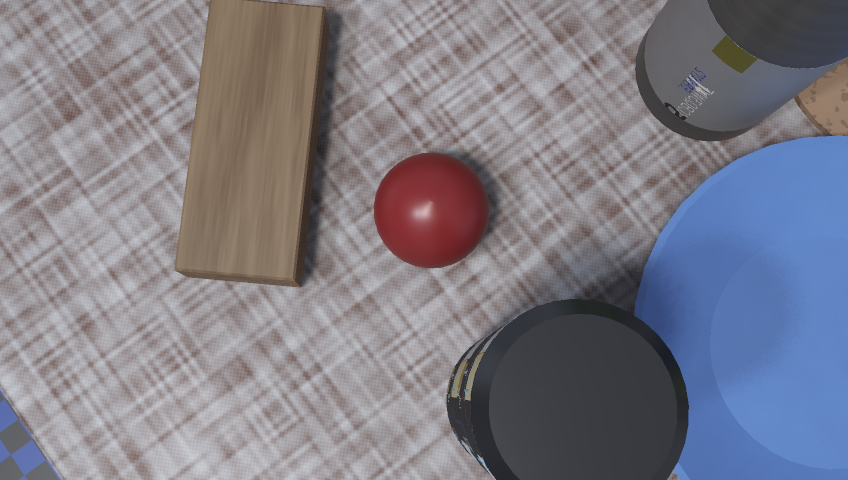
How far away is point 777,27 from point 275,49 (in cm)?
17.8

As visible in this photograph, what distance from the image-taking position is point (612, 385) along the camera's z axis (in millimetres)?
219

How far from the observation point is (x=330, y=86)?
368mm

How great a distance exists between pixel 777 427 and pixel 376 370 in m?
0.153

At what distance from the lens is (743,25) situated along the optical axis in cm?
27.5

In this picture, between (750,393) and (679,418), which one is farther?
(750,393)

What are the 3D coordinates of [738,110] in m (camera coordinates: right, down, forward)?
(0.112, -0.046, 0.328)

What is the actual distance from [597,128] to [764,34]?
0.103 meters

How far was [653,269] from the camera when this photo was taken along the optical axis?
1.101ft

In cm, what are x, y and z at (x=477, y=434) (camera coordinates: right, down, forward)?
(1.3, 4.7, 22.0)

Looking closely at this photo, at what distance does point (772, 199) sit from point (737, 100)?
53mm

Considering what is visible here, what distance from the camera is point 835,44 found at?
0.268 metres

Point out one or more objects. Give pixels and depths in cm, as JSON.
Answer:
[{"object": "ball", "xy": [431, 210], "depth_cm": 31.8}]

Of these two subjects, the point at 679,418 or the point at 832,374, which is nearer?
the point at 679,418

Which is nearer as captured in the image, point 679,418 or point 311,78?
point 679,418

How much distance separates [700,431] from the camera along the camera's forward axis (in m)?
0.337

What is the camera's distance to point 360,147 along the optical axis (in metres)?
0.365

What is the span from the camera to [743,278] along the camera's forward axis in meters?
0.356
